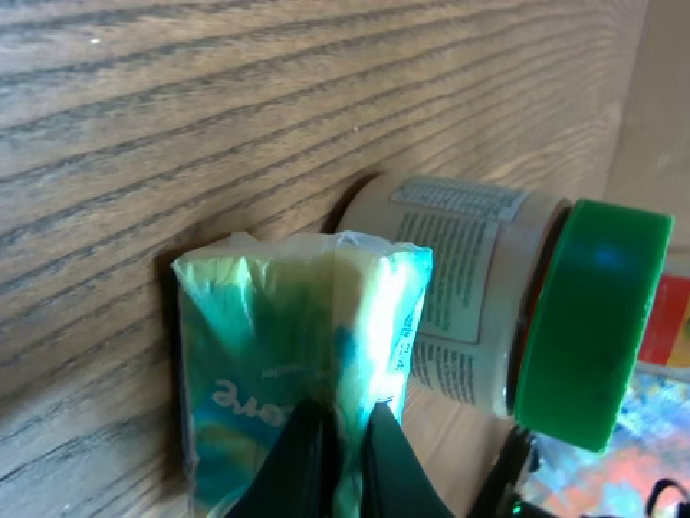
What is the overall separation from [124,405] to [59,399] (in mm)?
15

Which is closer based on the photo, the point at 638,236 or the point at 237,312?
the point at 237,312

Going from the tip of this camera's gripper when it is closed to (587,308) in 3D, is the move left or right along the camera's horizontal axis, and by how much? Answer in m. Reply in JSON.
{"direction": "right", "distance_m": 0.058}

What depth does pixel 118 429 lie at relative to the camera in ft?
0.317

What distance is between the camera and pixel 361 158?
150mm

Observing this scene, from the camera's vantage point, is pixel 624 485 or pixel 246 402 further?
pixel 624 485

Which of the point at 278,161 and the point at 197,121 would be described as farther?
the point at 278,161

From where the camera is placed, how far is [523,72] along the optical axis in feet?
0.888

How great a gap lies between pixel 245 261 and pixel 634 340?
3.39 inches

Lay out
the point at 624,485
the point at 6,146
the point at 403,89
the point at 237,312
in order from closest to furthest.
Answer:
1. the point at 6,146
2. the point at 237,312
3. the point at 403,89
4. the point at 624,485

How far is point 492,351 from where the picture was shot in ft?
0.388

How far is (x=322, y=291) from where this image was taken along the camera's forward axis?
0.280 feet

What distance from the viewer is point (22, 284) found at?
75mm

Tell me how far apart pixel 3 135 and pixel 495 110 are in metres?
0.226

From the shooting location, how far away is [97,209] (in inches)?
3.22

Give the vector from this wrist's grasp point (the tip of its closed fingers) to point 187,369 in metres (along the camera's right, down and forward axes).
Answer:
(-0.030, -0.011, 0.001)

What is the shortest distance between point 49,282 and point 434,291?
0.087 metres

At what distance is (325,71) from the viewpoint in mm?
125

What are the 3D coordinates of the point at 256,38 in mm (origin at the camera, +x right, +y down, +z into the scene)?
(-20, -49, 103)

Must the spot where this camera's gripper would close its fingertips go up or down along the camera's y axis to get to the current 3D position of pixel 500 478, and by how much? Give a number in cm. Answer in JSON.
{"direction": "down", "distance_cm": 20.7}

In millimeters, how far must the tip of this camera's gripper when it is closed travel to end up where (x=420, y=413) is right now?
182

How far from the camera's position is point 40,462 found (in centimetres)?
8.4

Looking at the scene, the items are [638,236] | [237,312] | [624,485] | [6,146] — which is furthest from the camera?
[624,485]

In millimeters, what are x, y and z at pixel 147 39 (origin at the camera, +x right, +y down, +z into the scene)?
(-35, -39, 82)

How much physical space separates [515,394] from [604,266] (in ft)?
0.131

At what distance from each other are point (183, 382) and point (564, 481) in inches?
52.45

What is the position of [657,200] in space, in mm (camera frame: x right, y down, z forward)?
(552, -103, 829)
